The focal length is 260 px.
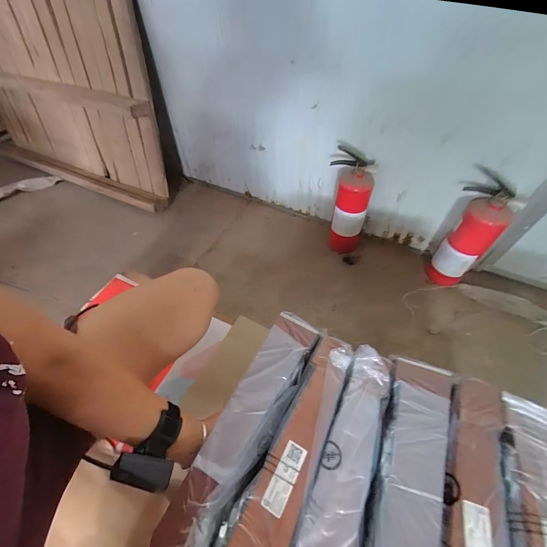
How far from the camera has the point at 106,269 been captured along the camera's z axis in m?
1.075

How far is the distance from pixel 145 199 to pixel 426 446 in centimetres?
122.0

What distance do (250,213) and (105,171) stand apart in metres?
0.706

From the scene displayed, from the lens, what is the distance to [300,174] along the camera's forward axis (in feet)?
3.745

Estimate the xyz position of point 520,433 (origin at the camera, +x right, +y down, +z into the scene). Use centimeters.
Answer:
(34.4, 22.4, 36.8)

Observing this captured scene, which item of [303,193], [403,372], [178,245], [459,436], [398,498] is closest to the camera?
[398,498]

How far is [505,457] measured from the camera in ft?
1.182

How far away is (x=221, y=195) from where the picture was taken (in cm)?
128.3

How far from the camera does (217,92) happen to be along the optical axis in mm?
768

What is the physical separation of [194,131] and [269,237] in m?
0.512

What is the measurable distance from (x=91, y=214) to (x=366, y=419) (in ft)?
4.315

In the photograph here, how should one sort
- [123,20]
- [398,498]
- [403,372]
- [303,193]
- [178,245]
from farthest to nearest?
1. [303,193]
2. [178,245]
3. [123,20]
4. [403,372]
5. [398,498]

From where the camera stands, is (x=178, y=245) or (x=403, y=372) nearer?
(x=403, y=372)

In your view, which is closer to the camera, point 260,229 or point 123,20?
point 123,20

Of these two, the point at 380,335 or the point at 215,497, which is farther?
the point at 380,335

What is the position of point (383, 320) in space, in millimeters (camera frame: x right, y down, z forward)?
(350, 149, 837)

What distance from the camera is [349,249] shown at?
3.263 ft

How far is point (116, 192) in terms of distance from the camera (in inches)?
46.67

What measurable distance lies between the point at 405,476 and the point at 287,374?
19.7 centimetres

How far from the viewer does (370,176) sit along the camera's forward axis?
0.797 metres

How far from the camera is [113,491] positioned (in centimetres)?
53.5

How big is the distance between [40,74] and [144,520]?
4.944ft

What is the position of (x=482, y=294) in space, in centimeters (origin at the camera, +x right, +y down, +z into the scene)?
(70.2, 6.9, 88.5)
